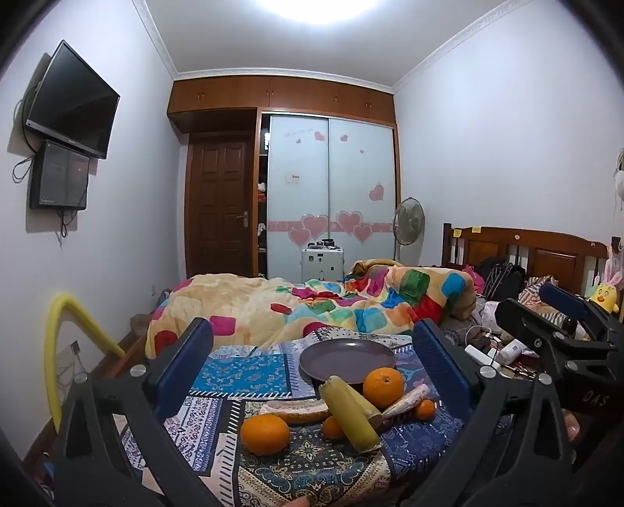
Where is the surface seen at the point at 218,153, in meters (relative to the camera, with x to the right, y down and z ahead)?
(-1.162, -1.220, 2.637)

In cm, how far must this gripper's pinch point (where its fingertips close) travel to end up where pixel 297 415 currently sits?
24.9

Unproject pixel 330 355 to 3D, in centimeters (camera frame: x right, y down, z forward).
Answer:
(3.9, 22.6, 49.0)

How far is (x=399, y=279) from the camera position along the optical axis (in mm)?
1006

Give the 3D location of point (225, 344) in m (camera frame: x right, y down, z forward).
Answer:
(-0.264, 0.281, 0.650)

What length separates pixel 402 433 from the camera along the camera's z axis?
24.1 cm

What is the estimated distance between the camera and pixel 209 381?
1.232ft

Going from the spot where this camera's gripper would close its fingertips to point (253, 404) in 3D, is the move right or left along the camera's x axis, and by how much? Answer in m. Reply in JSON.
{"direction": "left", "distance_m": 0.097}

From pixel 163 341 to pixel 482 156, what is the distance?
2080 millimetres

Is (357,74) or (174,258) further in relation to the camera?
(174,258)

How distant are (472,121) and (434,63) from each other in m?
0.837

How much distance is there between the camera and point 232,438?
0.783 feet

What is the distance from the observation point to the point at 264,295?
1.008 metres

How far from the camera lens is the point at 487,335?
2.269 ft

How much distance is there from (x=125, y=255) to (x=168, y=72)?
1897 mm

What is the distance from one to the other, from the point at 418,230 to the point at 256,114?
6.601 feet

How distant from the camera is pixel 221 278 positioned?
107.0 centimetres

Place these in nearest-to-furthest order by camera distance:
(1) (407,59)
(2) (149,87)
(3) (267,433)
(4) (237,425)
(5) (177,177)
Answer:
(3) (267,433) < (4) (237,425) < (2) (149,87) < (1) (407,59) < (5) (177,177)

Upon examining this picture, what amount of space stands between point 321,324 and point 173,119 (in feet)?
8.788

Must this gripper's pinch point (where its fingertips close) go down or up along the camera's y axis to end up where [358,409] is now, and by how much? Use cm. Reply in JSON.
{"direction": "down", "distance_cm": 16.0}

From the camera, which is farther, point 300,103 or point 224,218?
point 224,218

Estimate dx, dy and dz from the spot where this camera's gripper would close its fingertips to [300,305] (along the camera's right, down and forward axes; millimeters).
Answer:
(-44, 161, 718)

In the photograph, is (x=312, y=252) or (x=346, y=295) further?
(x=312, y=252)

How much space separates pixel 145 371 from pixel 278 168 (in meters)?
2.362

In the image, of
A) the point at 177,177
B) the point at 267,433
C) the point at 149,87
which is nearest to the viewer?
the point at 267,433

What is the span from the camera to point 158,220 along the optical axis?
203.2cm

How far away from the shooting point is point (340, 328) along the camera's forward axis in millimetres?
709
